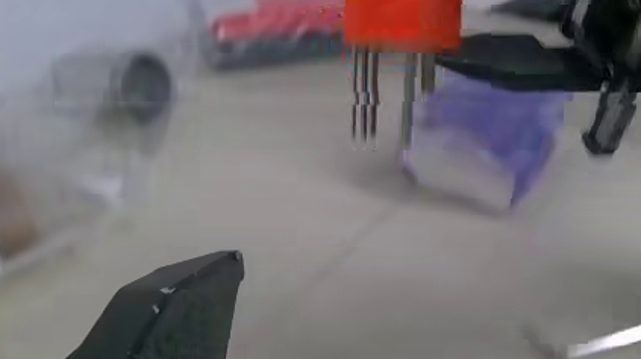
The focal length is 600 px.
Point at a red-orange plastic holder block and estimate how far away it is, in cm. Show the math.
Location: (409, 11)
Endpoints: (346, 9), (461, 9)
Apparent size = 461 - 346 = 115 px
True size: about 4.1 cm
Distance = focal length * true size / apparent size = 600 * 4.1 / 115 = 21.4 cm
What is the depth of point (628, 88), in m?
0.229
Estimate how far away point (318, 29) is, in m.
0.598
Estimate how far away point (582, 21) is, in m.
0.229
